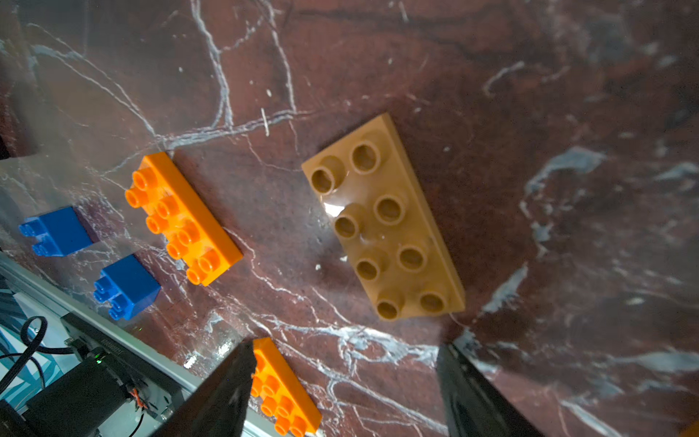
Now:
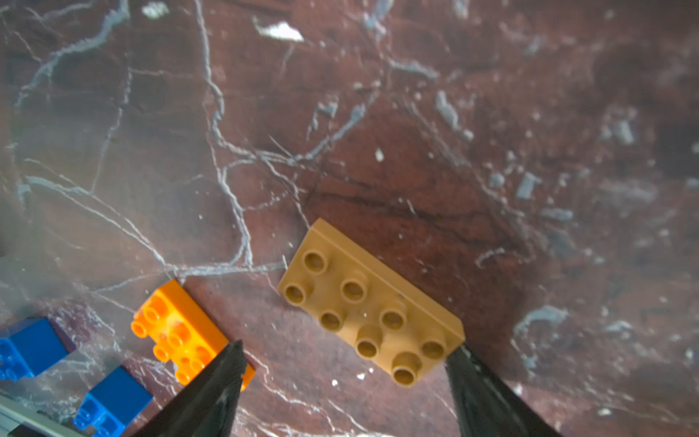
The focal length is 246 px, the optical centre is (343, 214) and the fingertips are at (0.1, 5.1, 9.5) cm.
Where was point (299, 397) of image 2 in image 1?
[285, 284]
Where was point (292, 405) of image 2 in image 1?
[278, 293]
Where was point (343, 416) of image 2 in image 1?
[327, 305]
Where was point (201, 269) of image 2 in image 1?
[186, 137]
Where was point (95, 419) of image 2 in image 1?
[110, 295]
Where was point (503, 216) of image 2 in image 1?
[527, 5]
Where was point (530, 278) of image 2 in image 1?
[556, 105]
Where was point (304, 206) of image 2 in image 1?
[280, 35]
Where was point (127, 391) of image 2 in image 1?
[136, 274]
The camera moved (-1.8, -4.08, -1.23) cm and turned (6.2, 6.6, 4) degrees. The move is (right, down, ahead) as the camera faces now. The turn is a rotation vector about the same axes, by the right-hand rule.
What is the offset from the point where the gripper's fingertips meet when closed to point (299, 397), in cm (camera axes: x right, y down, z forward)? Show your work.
In image 1: (285, 284)
Lens distortion: small, but non-square pixels can throw off triangulation
Estimated depth ~ 13.0 cm
Right of the camera ~ -2.3 cm
Down from the camera ~ 9.0 cm
Offset = (right, down, depth) - fingertips = (-2.3, 9.0, 13.0) - (0.1, 5.1, 9.5) = (-2.4, 3.9, 3.5) cm
If I closed now, would that point be between the fingertips? no
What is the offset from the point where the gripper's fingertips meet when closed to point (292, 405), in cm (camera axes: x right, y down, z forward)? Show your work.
In image 1: (278, 293)
Lens distortion: small, but non-square pixels can throw off triangulation
Estimated depth ~ 13.3 cm
Right of the camera ~ -2.8 cm
Down from the camera ~ 9.6 cm
Offset = (right, down, depth) - fingertips = (-2.8, 9.6, 13.3) - (0.1, 5.1, 9.5) = (-2.9, 4.5, 3.8) cm
If I closed now, would that point be between the fingertips? no
